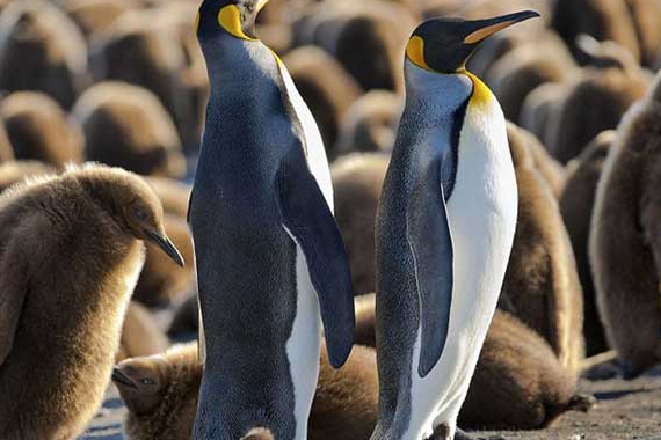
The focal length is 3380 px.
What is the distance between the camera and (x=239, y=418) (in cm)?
938

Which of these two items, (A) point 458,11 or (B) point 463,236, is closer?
(B) point 463,236

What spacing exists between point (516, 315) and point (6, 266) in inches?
157

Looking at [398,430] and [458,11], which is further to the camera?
[458,11]

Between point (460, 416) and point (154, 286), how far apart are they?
27.5 feet

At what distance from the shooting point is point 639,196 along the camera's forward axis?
14.2 metres

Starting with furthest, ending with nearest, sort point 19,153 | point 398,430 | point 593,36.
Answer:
1. point 593,36
2. point 19,153
3. point 398,430

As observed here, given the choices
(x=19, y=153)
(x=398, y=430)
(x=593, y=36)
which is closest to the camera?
(x=398, y=430)

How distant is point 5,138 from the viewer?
25.6m

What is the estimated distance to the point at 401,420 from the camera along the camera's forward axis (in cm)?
924

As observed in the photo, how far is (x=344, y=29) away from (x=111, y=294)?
977 inches

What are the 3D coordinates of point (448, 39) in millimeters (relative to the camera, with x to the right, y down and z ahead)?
(328, -502, 9410)

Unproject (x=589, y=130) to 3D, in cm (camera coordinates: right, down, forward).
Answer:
(175, -61, 2284)

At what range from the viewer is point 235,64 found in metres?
9.57

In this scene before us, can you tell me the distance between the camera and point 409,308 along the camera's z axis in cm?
924

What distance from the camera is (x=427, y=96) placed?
9.38 metres

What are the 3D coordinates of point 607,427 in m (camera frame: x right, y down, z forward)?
(0.98, 0.74, 11.92)

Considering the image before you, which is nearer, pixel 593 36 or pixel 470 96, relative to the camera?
pixel 470 96

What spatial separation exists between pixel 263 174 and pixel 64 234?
1.11 meters

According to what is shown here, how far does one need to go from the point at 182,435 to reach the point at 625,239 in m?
3.41

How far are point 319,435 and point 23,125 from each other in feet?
52.9

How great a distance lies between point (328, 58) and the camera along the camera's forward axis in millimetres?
32979

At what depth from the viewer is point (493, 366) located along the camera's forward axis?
12.1m
